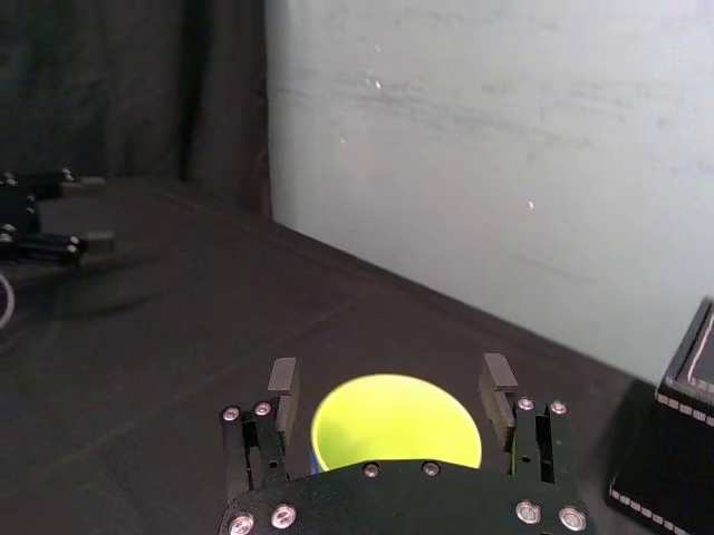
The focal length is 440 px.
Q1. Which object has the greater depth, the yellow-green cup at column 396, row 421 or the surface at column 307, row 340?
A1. The surface at column 307, row 340

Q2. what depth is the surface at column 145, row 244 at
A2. About 554 millimeters

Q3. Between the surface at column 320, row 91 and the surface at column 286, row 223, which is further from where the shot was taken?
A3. The surface at column 286, row 223

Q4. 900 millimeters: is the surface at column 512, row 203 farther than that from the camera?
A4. No

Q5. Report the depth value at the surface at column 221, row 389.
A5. About 328 millimeters

